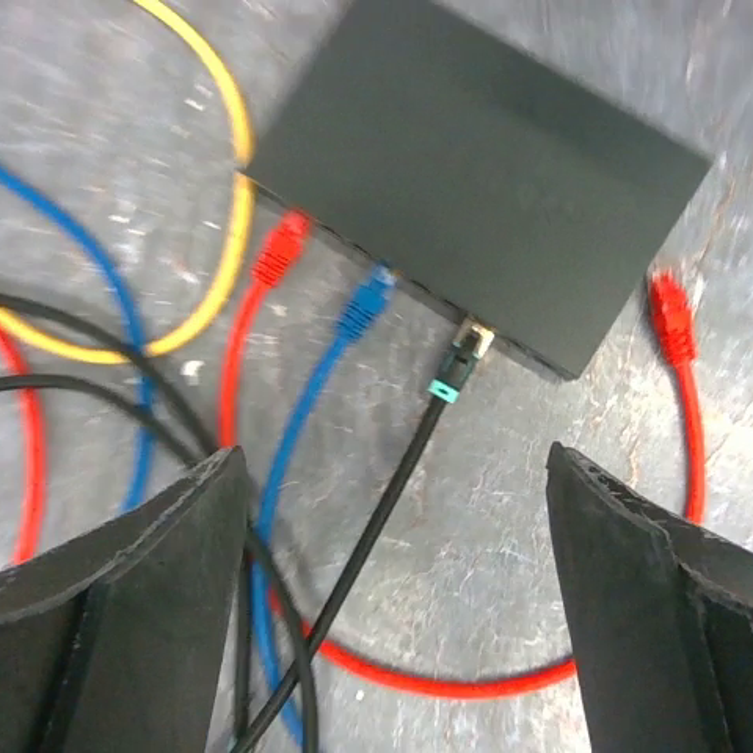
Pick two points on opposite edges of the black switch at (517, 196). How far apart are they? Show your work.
True span ≈ 15.7 cm
Edge pixels: (303, 72), (646, 272)
Span in pixels = √((646 - 303)² + (272 - 72)²) = 397 px
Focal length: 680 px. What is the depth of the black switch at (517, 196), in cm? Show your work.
Distance = focal length · true span / span in pixels = 680 · 15.7 / 397 = 26.9 cm
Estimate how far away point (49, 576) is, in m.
0.081
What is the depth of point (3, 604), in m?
0.069
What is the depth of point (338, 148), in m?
0.270
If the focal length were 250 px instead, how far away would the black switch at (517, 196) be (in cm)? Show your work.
Distance = focal length · true span / span in pixels = 250 · 15.7 / 397 = 9.9 cm
